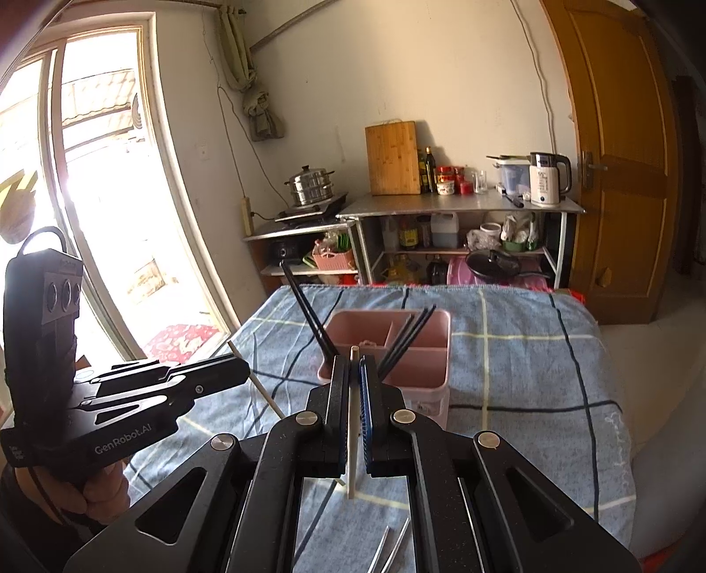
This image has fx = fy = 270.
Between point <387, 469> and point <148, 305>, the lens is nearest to point <387, 469>.
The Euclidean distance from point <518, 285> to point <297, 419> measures one hundred thirty-five centimetres.
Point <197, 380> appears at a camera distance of thirteen centimetres.
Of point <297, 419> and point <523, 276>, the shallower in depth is point <297, 419>.
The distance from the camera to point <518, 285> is one hundred fourteen centimetres.
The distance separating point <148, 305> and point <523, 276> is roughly three hundred ninety-nine centimetres.
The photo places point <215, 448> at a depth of six centimetres.
